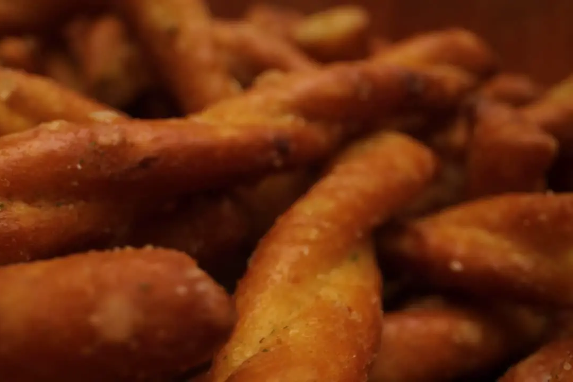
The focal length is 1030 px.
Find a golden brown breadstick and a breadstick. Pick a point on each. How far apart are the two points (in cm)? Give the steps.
Golden brown breadstick: pixel (343, 94), depth ≈ 13.6 cm
Breadstick: pixel (323, 272), depth ≈ 11.9 cm
Gap across the image ≈ 2.2 cm
Depth gap = 13.6 - 11.9 = 1.7 cm
Distance = √(gap across the image² + depth gap²) = √(2.2² + 1.7²) = 2.8 cm
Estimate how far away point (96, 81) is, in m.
0.150
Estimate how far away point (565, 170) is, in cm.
15.2
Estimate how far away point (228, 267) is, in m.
0.130
